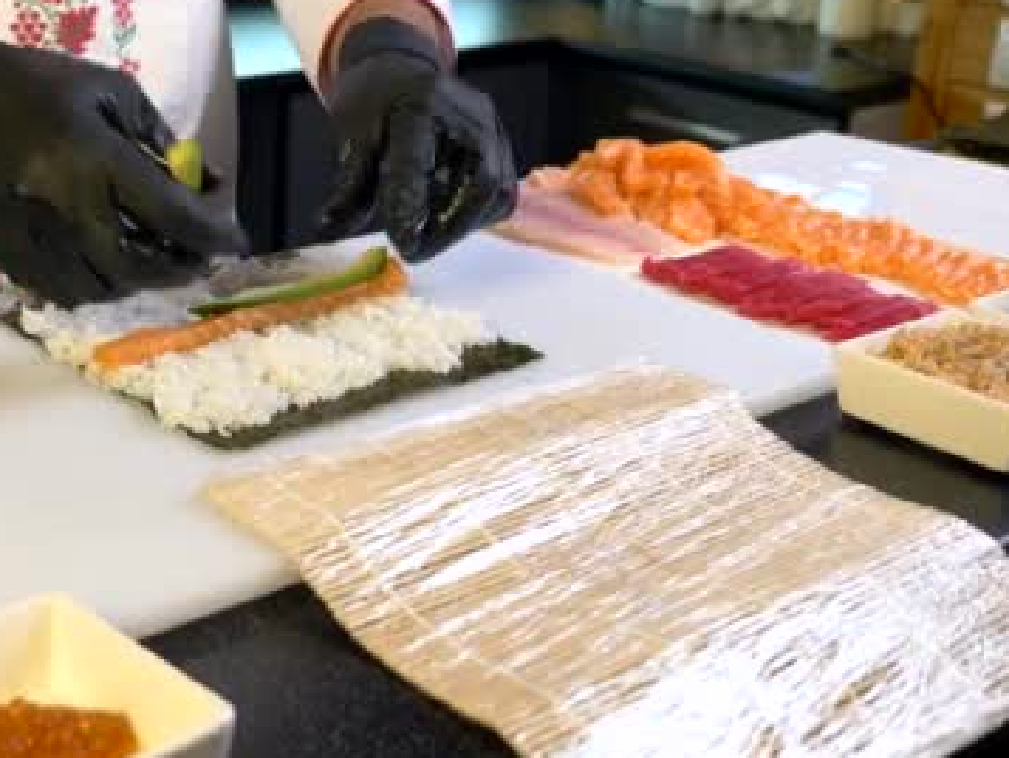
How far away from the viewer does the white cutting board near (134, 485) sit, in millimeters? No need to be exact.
Along the camera's viewing axis, the white cutting board near (134, 485) is 900 millimetres out.
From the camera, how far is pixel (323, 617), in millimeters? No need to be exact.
The z-distance from the camera to pixel (323, 617) is 825 millimetres.
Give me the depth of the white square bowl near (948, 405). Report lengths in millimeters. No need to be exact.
In this image, the depth of the white square bowl near (948, 405) is roughly 932 millimetres.
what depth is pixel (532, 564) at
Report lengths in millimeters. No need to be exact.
The estimated depth of pixel (532, 564) from the camera is 831 millimetres.
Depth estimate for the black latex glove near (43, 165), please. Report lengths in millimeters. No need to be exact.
The distance between the lens and the black latex glove near (43, 165) is 898 millimetres.
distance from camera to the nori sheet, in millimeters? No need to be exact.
The nori sheet lies at roughly 958 millimetres from the camera.
